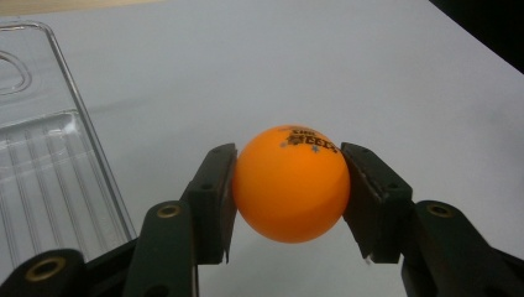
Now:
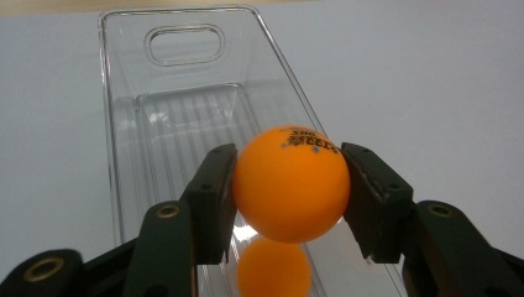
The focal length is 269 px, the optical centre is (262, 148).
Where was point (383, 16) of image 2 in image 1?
[258, 11]
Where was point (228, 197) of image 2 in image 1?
on the gripper
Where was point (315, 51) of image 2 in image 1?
[178, 58]
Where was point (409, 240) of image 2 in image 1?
on the gripper
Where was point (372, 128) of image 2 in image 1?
[241, 139]
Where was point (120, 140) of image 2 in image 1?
out of view
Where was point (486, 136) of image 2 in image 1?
[357, 129]
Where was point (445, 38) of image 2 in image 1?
[321, 31]
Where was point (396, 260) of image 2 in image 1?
on the gripper
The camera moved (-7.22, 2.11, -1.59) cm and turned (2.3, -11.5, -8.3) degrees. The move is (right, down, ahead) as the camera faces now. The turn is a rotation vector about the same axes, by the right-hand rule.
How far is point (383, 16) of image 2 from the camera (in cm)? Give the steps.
Same point in image 1: (258, 11)
Lens distortion: small
Without the rotation = (258, 11) rotated by (-2.3, 11.5, 8.3) degrees = (331, 26)
Disparity in x = 331 - 383 = -52 px
Pixels from centre = 331 - 262 = 69 px
Depth = (focal length · move right - pixels from centre · move ahead) / disparity = (269 · (-7.22) - 69 · (-1.59)) / (-52) = (-1942.18 - (-109.71)) / (-52) = -1832.47 / (-52) = 35.2 cm
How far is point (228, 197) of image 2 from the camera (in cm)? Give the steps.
Same point in image 1: it moves with the camera, so can't triangulate
Estimated depth ≈ 8.1 cm
